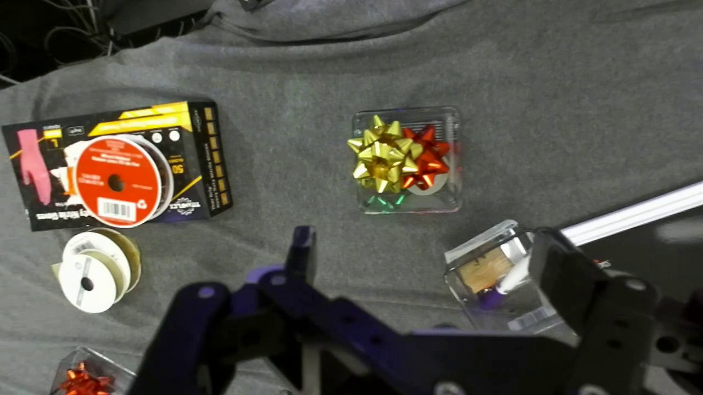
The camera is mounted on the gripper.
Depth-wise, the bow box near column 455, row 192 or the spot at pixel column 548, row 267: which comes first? spot at pixel column 548, row 267
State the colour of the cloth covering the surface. Grey.
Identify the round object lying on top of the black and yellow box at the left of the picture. It is a spool of ribbon with a red label.
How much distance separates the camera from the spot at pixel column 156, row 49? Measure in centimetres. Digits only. 48
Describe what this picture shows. A grey cloth-covered surface seen from above holds a box of gloves, ribbon spools and clear containers with gift bows and other small items, with dark gripper parts in the foreground.
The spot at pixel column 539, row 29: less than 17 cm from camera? No.
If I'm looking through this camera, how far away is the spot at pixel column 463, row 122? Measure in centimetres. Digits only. 45
